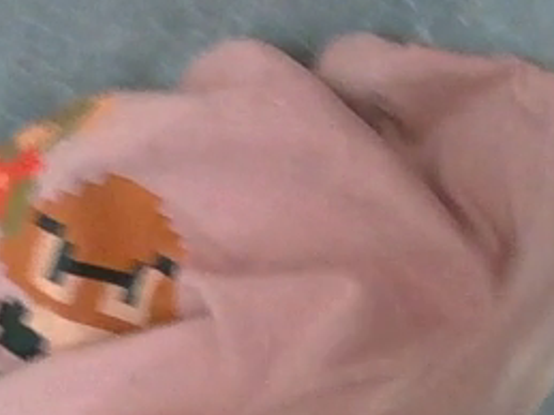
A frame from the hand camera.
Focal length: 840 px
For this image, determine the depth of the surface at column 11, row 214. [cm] Depth: 36.2 cm.
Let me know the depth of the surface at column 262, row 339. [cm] 31.9 cm, roughly.
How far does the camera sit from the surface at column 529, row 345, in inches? Depth: 9.3 in.
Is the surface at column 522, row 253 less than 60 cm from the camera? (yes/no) yes
